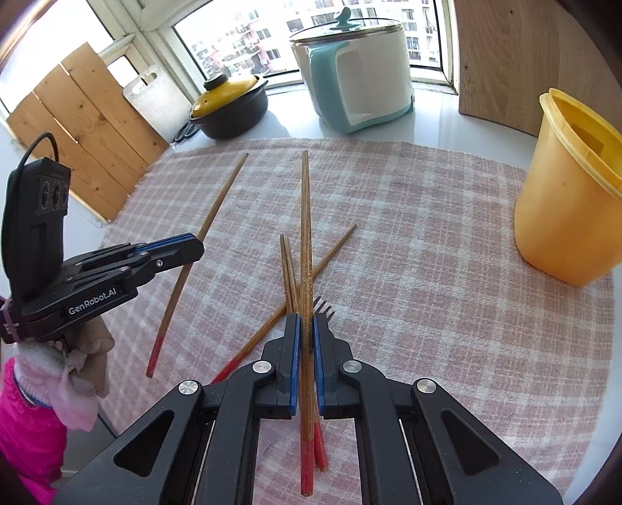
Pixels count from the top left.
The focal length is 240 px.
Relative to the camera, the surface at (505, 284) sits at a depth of 16.1 centimetres.
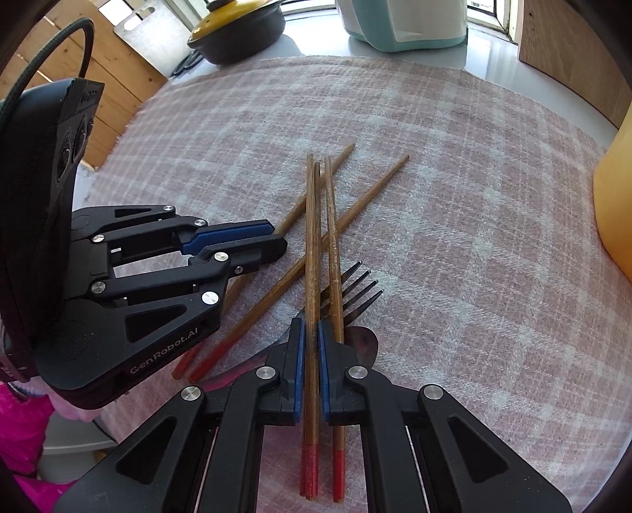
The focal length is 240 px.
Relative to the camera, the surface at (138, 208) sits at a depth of 12.6 centimetres.
